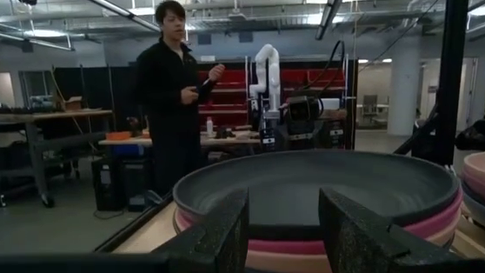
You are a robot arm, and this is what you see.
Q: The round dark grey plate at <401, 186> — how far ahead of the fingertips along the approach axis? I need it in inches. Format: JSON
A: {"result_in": 4.3}
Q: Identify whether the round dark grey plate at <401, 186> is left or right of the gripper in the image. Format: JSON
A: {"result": "right"}
